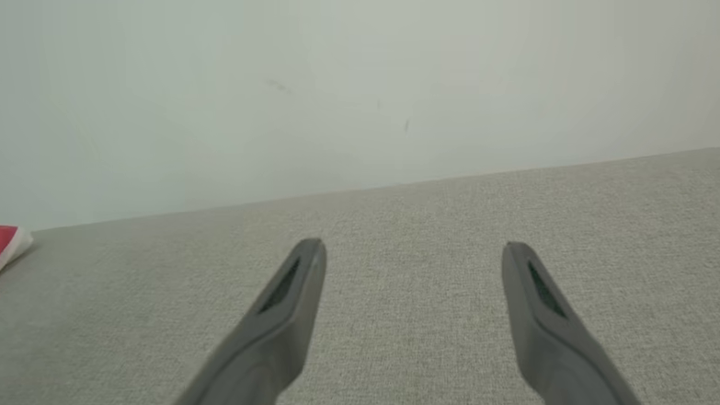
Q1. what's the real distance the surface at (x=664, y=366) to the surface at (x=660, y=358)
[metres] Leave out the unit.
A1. 0.005

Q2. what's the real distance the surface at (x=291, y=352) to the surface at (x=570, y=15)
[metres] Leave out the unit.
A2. 0.544

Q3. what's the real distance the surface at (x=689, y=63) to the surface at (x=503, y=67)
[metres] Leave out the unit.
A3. 0.223

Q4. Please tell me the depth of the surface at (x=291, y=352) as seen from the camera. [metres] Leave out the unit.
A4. 0.082

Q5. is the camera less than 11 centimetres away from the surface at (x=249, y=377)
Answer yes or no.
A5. yes

